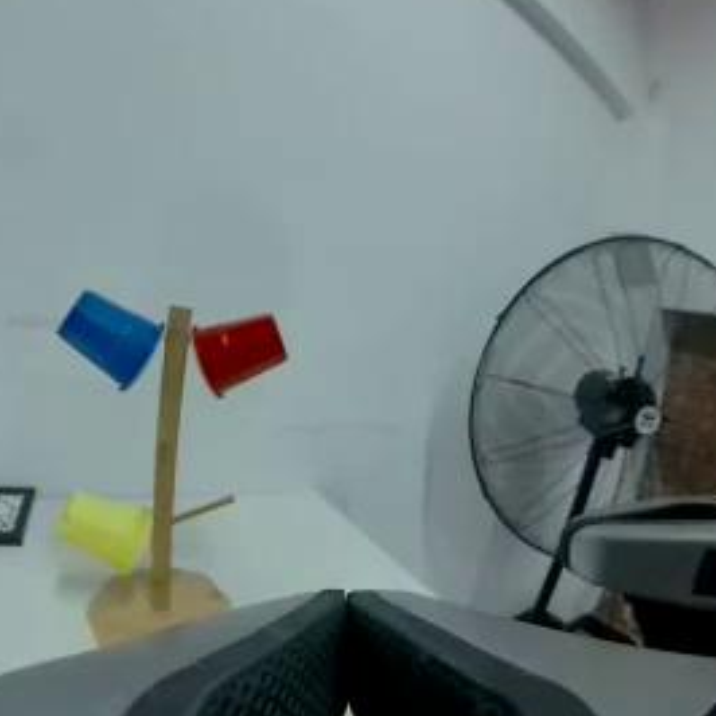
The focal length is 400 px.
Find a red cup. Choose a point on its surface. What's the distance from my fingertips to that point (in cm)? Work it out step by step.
Where the fingertips would meet: pixel (364, 582), depth ≈ 11.0 cm
Red cup: pixel (238, 351), depth ≈ 36.0 cm
Forward = object depth - fingertip depth = 36.0 - 11.0 = 25.0 cm
Right of the fingertips ≈ -9.7 cm
Down from the fingertips ≈ -9.4 cm
Total distance = sqrt(forward^2 + right^2 + down^2) = sqrt(25.0^2 + (-9.7)^2 + (-9.4)^2) = 28.4 cm
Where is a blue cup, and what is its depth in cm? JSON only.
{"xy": [100, 332], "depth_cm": 31.1}
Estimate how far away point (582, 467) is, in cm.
96.0
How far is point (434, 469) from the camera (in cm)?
103.2
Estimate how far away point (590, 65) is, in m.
0.997
